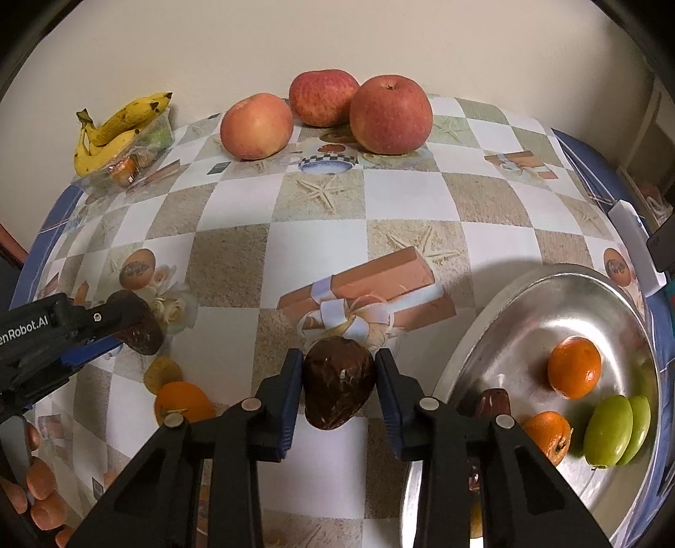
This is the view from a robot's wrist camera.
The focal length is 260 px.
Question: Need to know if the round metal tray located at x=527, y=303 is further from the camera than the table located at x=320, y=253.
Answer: No

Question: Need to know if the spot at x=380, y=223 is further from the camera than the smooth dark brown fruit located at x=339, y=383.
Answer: Yes

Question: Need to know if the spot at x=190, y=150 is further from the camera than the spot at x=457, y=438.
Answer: Yes

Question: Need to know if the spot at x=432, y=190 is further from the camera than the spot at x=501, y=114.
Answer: No

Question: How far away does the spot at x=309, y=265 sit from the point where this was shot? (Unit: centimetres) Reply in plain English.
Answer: In this image, the depth of the spot at x=309, y=265 is roughly 16.1 centimeters.

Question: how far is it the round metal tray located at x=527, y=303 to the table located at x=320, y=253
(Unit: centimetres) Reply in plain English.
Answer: Going straight from the round metal tray located at x=527, y=303 to the table located at x=320, y=253 covers 13.1 centimeters.

